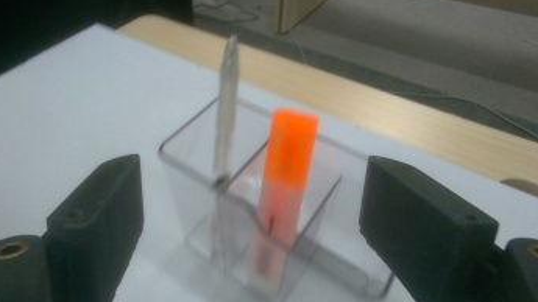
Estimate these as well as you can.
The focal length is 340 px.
1. Hey, how wide's the orange highlighter?
[A] 47 millimeters
[B] 96 millimeters
[C] 197 millimeters
[D] 23 millimeters
D
2. Order the organizer and the orange highlighter by distance to the camera: which is closest?
[A] the organizer
[B] the orange highlighter
A
